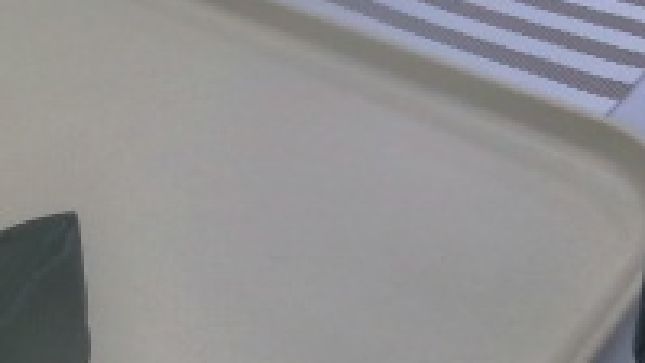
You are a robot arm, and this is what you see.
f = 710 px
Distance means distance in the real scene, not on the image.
Straight-line distance, the point at (105,111) to the point at (559,196): 6.1 inches.
Along the camera's viewing axis, the point at (439,332) is 6.6 inches out.
Of the point at (432,290) and the point at (105,111), the one nearer the lens is the point at (432,290).
The depth of the point at (630,24) exceeds that of the point at (257,202) by 2.6 inches.
The distance from the camera to the point at (241,128) exceeds that to the point at (559,196) by 1.4 inches.
